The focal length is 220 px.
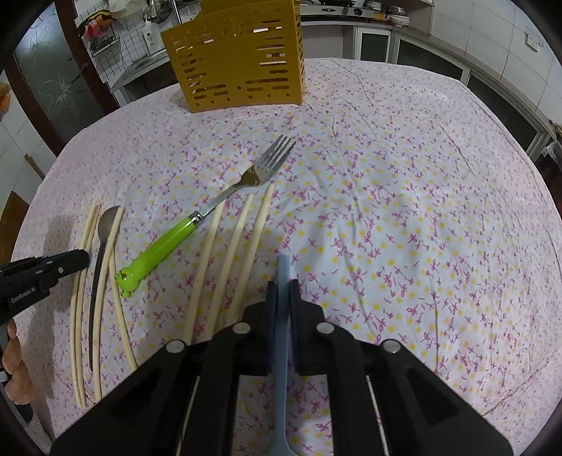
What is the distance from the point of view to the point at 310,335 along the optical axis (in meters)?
0.071

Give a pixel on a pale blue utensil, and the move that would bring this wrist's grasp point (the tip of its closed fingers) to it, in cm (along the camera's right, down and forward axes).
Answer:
[283, 268], offset (0.0, -1.4, -0.2)

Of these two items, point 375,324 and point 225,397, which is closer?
point 225,397

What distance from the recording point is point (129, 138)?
239 millimetres

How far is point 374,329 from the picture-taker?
0.350ft

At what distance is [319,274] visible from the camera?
0.414ft

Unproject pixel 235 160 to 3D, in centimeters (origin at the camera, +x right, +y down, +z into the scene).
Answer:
(-4.0, -6.1, 18.1)

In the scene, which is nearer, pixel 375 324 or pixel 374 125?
pixel 375 324

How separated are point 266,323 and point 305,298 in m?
0.049

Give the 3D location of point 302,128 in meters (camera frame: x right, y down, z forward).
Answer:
(0.021, -0.098, 0.192)

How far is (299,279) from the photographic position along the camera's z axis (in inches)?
4.98

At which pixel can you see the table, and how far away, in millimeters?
[421, 210], 137 millimeters

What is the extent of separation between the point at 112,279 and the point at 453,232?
274 mm

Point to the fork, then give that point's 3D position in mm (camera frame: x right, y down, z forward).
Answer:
[169,241], at (-81, 8, 141)

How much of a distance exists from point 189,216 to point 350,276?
0.117m

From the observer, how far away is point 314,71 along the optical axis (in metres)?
0.265

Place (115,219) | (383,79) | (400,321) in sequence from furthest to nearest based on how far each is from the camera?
1. (383,79)
2. (115,219)
3. (400,321)

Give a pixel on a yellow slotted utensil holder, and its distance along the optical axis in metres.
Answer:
(238, 59), 0.176 metres

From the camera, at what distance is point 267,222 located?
0.147m

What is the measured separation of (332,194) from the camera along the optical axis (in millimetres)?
152

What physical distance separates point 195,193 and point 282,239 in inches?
3.33
